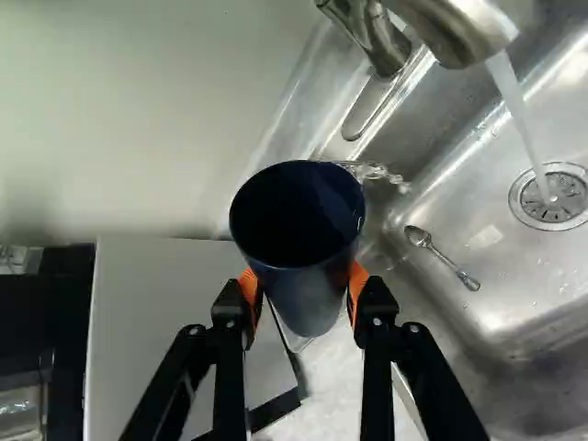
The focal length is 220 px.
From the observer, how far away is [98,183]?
1.280ft

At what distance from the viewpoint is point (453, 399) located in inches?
3.43

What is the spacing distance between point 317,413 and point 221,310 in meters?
0.411

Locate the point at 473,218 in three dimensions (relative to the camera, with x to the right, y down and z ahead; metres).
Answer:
(0.334, -0.023, 0.428)

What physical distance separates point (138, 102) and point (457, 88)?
0.505 metres

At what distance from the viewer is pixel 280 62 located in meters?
0.372

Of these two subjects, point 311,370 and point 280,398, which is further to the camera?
point 311,370

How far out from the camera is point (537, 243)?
362 mm

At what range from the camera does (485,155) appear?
1.356 ft

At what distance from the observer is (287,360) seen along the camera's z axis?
421mm

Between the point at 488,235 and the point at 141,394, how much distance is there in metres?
0.606

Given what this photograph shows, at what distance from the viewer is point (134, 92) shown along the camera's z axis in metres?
0.320

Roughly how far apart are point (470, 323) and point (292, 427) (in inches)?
15.92

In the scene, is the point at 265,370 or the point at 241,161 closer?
the point at 265,370

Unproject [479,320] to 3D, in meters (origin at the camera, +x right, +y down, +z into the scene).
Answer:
(0.323, 0.166, 0.399)

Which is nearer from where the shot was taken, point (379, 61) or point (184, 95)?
point (379, 61)

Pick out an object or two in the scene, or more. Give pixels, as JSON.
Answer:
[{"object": "cup", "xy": [310, 292]}]

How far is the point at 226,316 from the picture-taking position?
122mm
